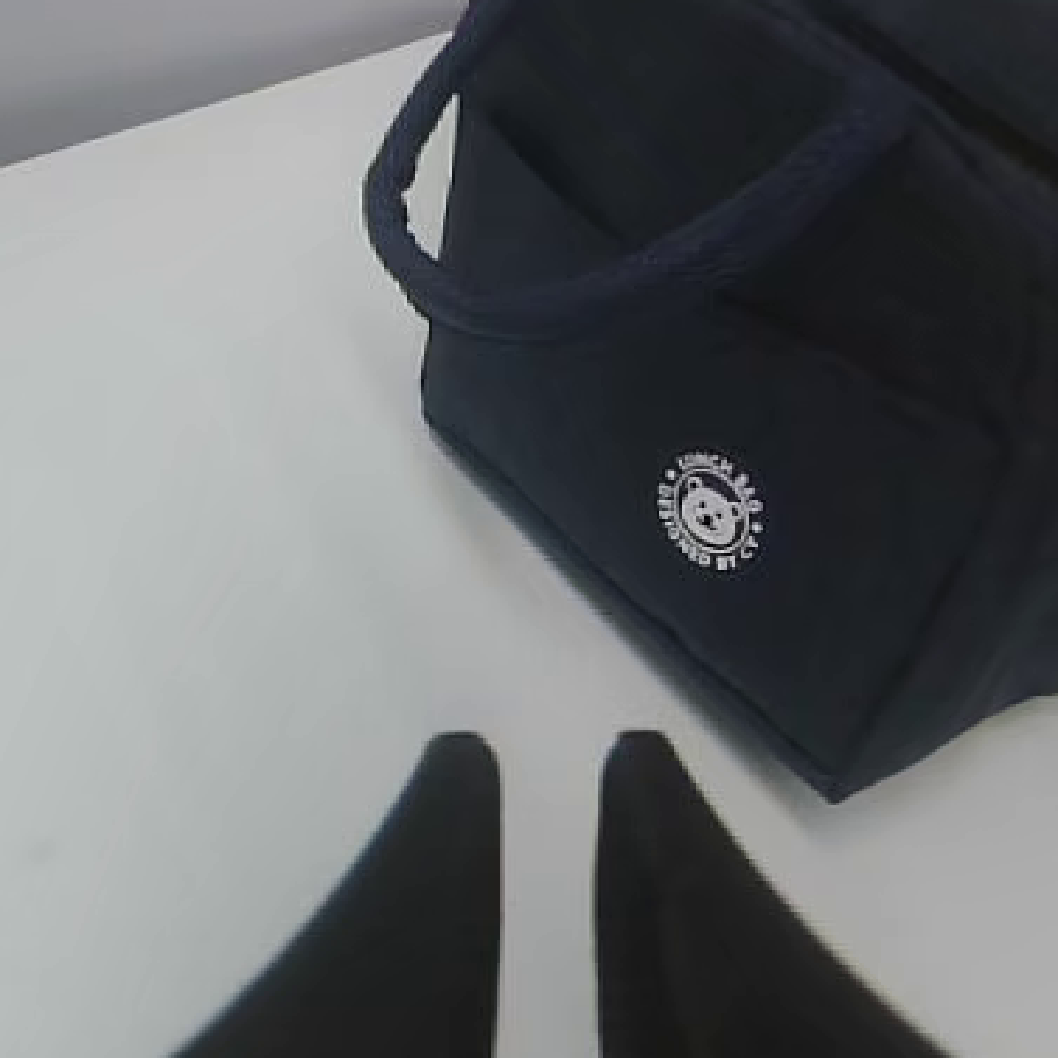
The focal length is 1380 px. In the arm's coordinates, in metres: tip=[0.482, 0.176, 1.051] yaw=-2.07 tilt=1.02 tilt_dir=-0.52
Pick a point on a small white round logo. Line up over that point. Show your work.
Small white round logo: at (711, 506)
Going straight down, the gripper lands: below the image
Error right in the image ≈ 0.056 m
Error up in the image ≈ 0.172 m
Image right, in the arm's axes = (cos(yaw), sin(yaw)) = (cos(-2.07), sin(-2.07)) = (-0.479, -0.878)
Image up, in the arm's axes = (-sin(yaw), cos(yaw)) = (0.878, -0.479)
Move = error right × image right + error up × image up = 0.056 × (-0.479, -0.878) + 0.172 × (0.878, -0.479) = (0.124, -0.132) m
Target = tip + move = (0.482, 0.176) + (0.124, -0.132) = (0.606, 0.044) m
Distance to move = √(0.124² + (-0.132)²) = 0.181 m
Lined up to begin with (within 0.02 m)? 0.181 ≥ 0.02, so no
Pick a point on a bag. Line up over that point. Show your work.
Bag: at (843, 245)
Going straight down, the gripper lands: below the image
Error right in the image ≈ 0.069 m
Error up in the image ≈ 0.173 m
Image right, in the arm's axes = (cos(yaw), sin(yaw)) = (cos(-2.07), sin(-2.07)) = (-0.479, -0.878)
Image up, in the arm's axes = (-sin(yaw), cos(yaw)) = (0.878, -0.479)
Move = error right × image right + error up × image up = 0.069 × (-0.479, -0.878) + 0.173 × (0.878, -0.479) = (0.119, -0.143) m
Target = tip + move = (0.482, 0.176) + (0.119, -0.143) = (0.601, 0.033) m
Distance to move = √(0.119² + (-0.143)²) = 0.186 m
Lined up to begin with (within 0.02 m)? 0.186 ≥ 0.02, so no
